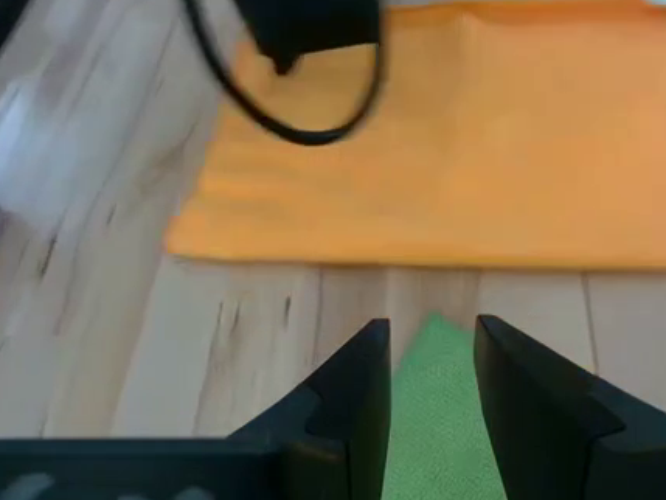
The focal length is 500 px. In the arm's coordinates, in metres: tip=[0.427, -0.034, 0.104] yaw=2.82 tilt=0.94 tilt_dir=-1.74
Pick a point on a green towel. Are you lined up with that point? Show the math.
Green towel: at (443, 488)
Spot straight below the gripper: (466, 445)
Offset right in the image ≈ -0.010 m
Offset up in the image ≈ -0.015 m
Image right, in the arm's axes = (cos(yaw), sin(yaw)) = (cos(2.82), sin(2.82)) = (-0.949, 0.316)
Image up, in the arm's axes = (-sin(yaw), cos(yaw)) = (-0.316, -0.949)
Move = offset right × image right + offset up × image up = -0.010 × (-0.949, 0.316) + (-0.015) × (-0.316, -0.949) = (0.014, 0.011) m
Target = tip + move = (0.427, -0.034) + (0.014, 0.011) = (0.441, -0.023) m
Length of the move = √(0.014² + 0.011²) = 0.018 m
Lined up (within 0.02 m)? 0.018 < 0.02, so yes
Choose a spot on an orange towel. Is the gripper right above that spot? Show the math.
Orange towel: at (570, 143)
Spot straight below the gripper: (466, 445)
Offset right in the image ≈ 0.067 m
Offset up in the image ≈ 0.141 m
Image right, in the arm's axes = (cos(yaw), sin(yaw)) = (cos(2.82), sin(2.82)) = (-0.949, 0.316)
Image up, in the arm's axes = (-sin(yaw), cos(yaw)) = (-0.316, -0.949)
Move = offset right × image right + offset up × image up = 0.067 × (-0.949, 0.316) + 0.141 × (-0.316, -0.949) = (-0.108, -0.113) m
Target = tip + move = (0.427, -0.034) + (-0.108, -0.113) = (0.319, -0.147) m
Length of the move = √((-0.108)² + (-0.113)²) = 0.156 m
Lined up (within 0.02 m)? 0.156 ≥ 0.02, so no
